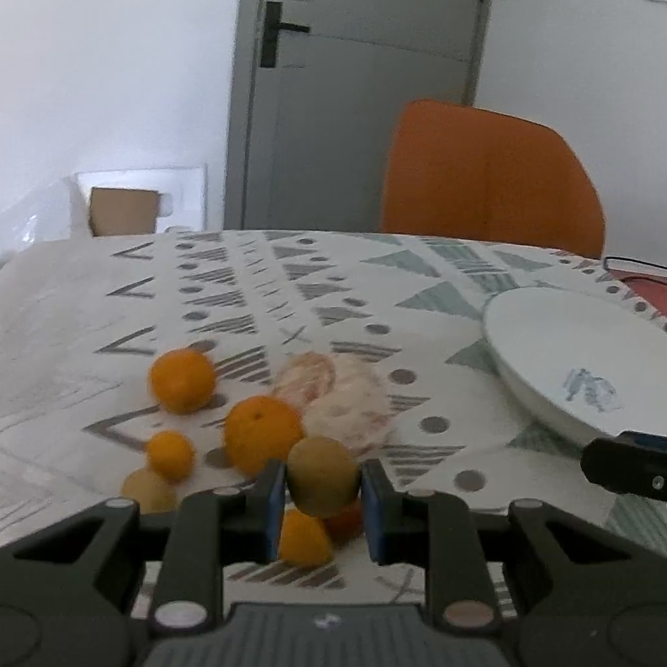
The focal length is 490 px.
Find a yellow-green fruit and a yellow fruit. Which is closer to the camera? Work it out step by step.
Yellow-green fruit: pixel (321, 469), depth ≈ 14.5 cm
Yellow fruit: pixel (171, 454), depth ≈ 22.1 cm
Comparison: 14.5 < 22.1
Closer to the camera: yellow-green fruit
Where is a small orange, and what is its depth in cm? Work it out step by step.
Pixel: (182, 380)
Endpoints: (177, 349), (188, 413)
Span in the image = √((188 - 177)² + (413 - 349)²) = 65 px
Real span ≈ 3.6 cm
Depth = focal length × real span / span in the image = 490 × 3.6 / 65 = 27.1 cm
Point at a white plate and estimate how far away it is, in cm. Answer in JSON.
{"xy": [582, 362], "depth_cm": 35.6}
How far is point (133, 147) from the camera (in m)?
1.440
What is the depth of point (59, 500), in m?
0.201
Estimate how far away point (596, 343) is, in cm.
36.8
